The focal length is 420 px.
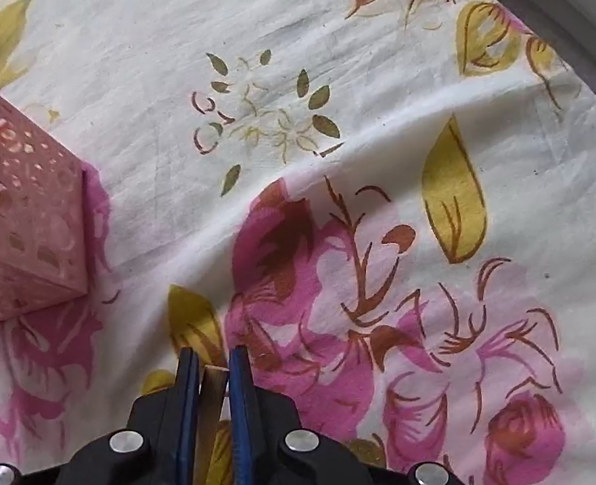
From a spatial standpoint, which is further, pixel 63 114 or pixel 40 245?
pixel 63 114

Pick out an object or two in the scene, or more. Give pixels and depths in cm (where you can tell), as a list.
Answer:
- wooden chopstick (204, 414)
- cloth (356, 116): 15.8 cm

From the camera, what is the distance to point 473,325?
128 mm

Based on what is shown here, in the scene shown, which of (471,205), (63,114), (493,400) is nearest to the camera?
(493,400)

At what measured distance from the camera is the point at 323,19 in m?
0.177

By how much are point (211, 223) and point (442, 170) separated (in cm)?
8.8

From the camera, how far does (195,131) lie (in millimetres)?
170

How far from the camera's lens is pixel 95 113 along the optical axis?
18.5 centimetres

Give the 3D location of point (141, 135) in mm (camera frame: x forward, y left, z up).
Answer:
(175, 69, 49)

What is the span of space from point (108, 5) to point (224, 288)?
20.1cm

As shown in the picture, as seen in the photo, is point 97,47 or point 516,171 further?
point 97,47

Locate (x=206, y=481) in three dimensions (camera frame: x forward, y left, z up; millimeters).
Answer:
(124, 28, -82)

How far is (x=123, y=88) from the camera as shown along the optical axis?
0.187 meters

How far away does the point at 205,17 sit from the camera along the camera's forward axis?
0.192 m

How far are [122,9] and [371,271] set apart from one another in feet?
0.685

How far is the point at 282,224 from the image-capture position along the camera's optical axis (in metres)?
0.144

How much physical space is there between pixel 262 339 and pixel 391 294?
0.046 m

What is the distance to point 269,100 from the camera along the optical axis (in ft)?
0.550
